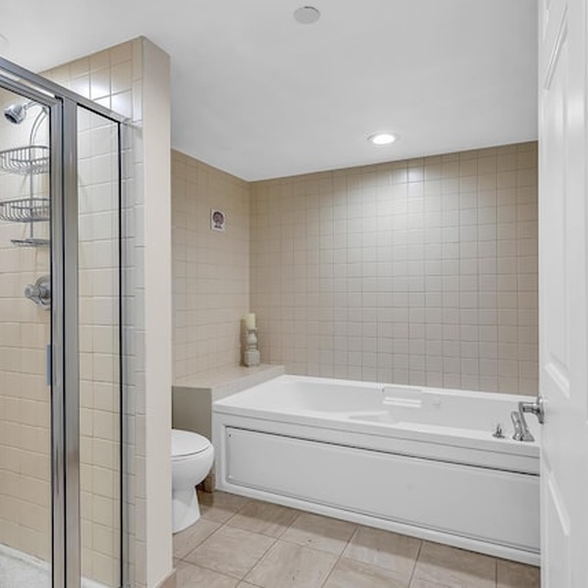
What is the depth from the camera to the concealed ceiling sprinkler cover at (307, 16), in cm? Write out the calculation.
Edge pixels: (293, 15), (320, 15)
Physical size parallel to the image plane ≈ 10.3 cm
Size in the image = 320 − 293 = 27 px
Focal length ≈ 400 px
Distance = focal length × physical size ÷ size in the image = 400 × 10.3 ÷ 27 = 152.6 cm
